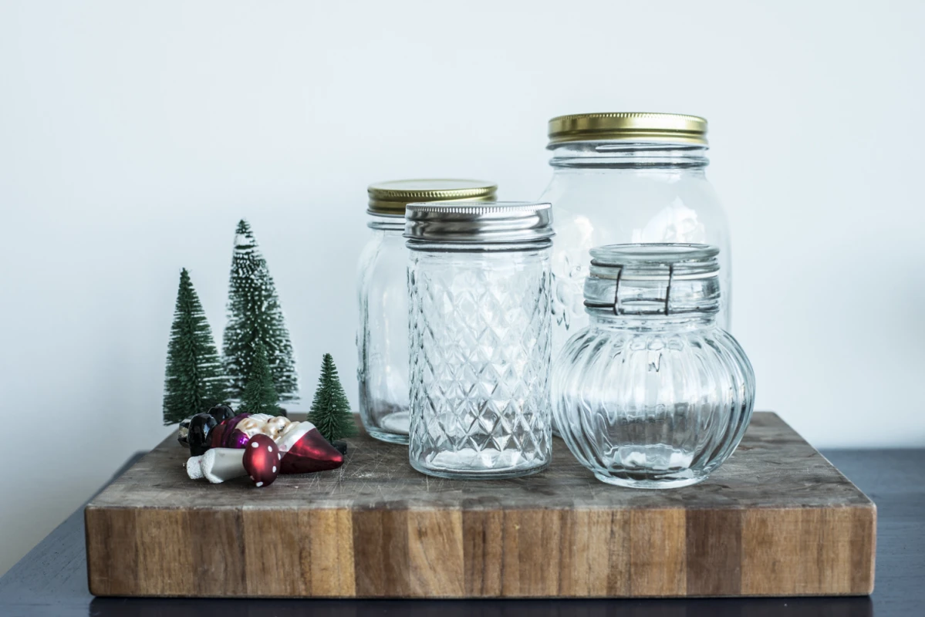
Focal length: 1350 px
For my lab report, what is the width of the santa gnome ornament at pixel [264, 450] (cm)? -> Roughly 3.6 centimetres
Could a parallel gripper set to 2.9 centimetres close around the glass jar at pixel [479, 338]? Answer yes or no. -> No
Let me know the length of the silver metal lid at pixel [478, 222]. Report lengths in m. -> Roughly 0.070 metres
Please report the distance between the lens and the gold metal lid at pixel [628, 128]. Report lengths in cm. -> Roughly 71.3 centimetres
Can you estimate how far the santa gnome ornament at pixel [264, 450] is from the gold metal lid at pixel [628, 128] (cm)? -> Roughly 25.3 centimetres
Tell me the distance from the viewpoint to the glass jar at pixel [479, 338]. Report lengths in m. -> Roughly 0.687 metres
